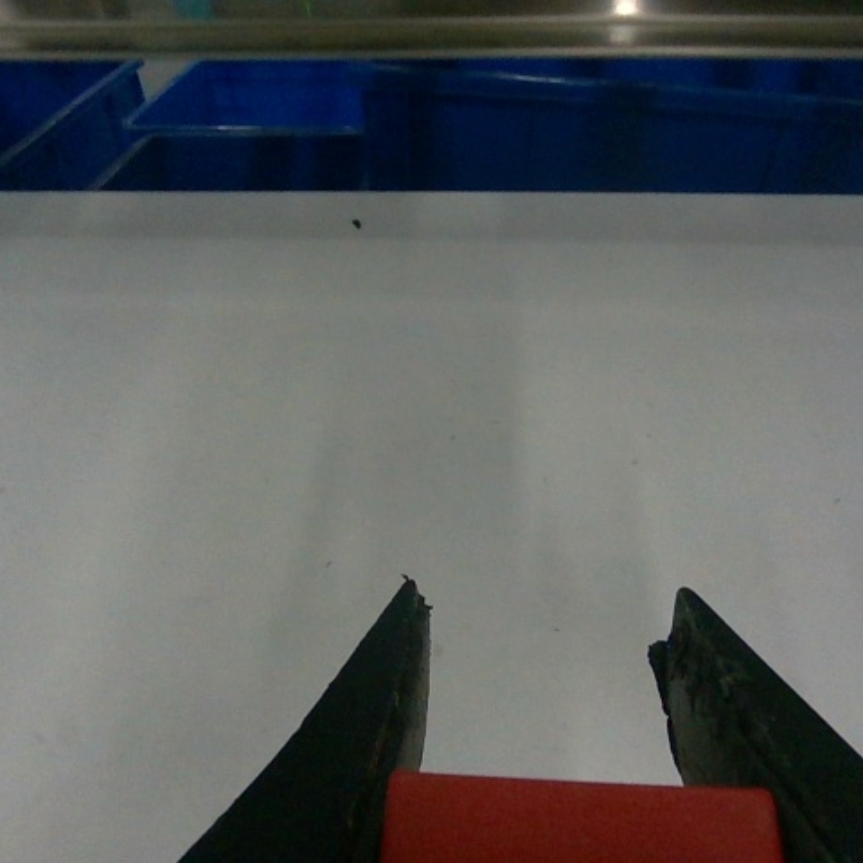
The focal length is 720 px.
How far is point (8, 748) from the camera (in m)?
0.198
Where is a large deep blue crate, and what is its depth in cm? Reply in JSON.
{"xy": [684, 144], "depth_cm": 58.3}
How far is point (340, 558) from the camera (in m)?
0.233
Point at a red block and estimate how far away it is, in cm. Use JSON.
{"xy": [443, 818], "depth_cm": 6.3}
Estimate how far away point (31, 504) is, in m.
0.249
